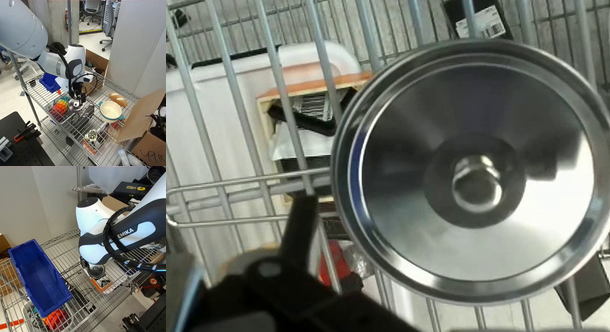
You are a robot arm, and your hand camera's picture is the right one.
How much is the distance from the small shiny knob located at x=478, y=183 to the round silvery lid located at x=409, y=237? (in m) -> 0.036 metres
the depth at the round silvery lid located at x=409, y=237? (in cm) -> 21.9 centimetres
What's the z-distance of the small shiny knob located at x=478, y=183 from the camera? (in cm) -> 20.9 centimetres
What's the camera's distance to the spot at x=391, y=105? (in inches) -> 8.1 inches
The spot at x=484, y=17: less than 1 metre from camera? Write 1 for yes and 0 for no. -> 1
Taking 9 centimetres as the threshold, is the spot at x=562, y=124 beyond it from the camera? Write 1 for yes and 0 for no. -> 1
